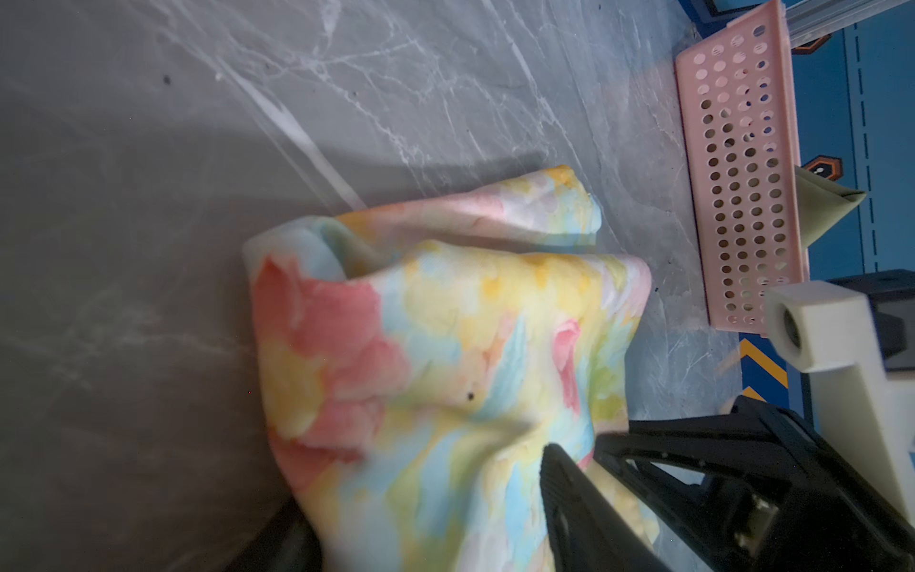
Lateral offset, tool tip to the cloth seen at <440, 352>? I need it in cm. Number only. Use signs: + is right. -0.2
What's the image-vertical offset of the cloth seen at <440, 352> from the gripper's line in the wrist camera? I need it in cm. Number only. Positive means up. 3.5
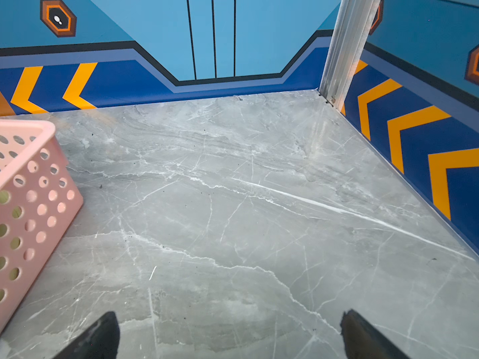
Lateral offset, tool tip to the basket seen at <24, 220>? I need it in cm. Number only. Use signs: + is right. -15.3
